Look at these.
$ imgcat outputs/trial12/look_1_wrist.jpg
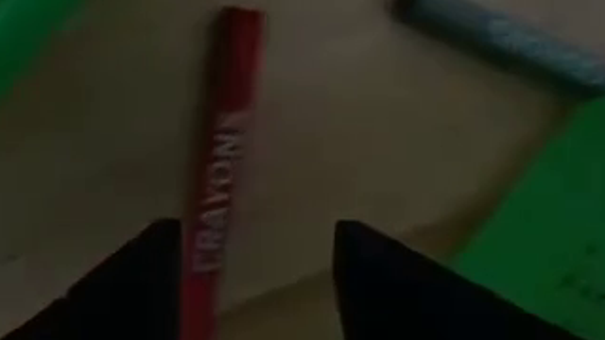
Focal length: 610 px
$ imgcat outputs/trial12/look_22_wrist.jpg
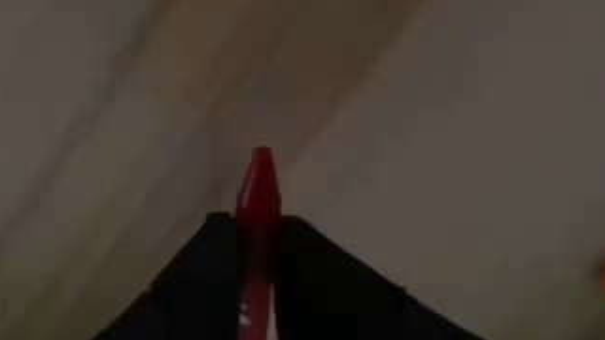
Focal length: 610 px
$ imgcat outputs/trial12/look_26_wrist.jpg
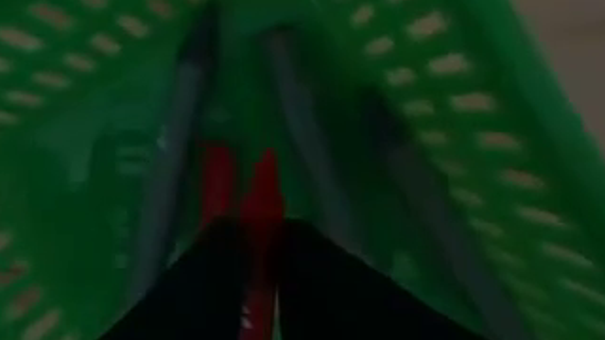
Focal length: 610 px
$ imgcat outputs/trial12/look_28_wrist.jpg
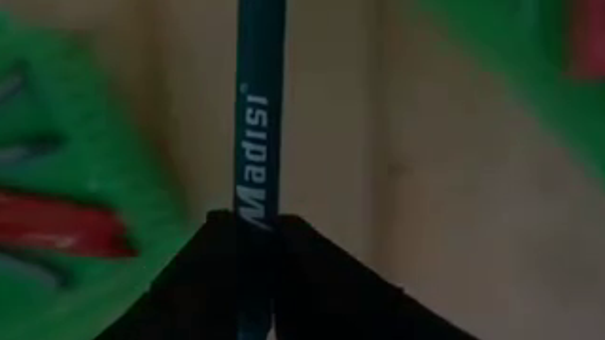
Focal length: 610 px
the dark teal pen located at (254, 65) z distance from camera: 0.091 meters
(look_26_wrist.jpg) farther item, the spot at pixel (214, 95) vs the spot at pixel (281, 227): The spot at pixel (214, 95)
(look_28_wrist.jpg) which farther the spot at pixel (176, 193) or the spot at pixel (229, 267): The spot at pixel (176, 193)
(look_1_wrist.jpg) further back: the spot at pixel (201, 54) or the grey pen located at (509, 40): The grey pen located at (509, 40)
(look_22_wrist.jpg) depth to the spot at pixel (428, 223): 0.173 meters
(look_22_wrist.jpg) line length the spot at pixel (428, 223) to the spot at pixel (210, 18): 0.081 meters
